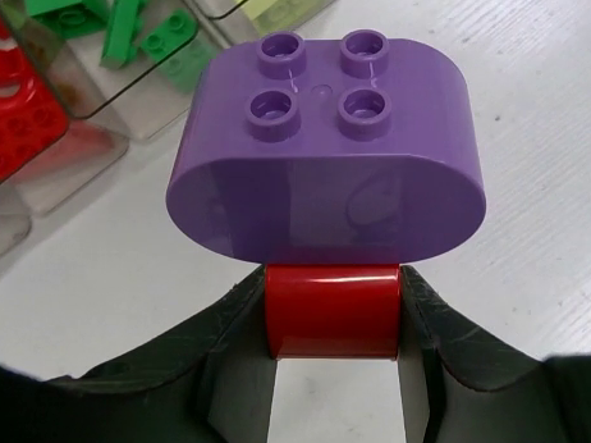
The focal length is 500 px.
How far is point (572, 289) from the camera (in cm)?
27.7
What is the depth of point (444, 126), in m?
0.091
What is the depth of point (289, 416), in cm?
28.6
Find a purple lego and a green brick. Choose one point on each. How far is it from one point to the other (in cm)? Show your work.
Purple lego: at (328, 151), depth ≈ 8.4 cm
Green brick: at (63, 0), depth ≈ 26.7 cm
Offset in the image plane ≈ 18.6 cm
Depth offset = 26.7 − 8.4 = 18.3 cm
Straight-line distance = √(offset in the image plane² + depth offset²) = √(18.6² + 18.3²) = 26.1 cm
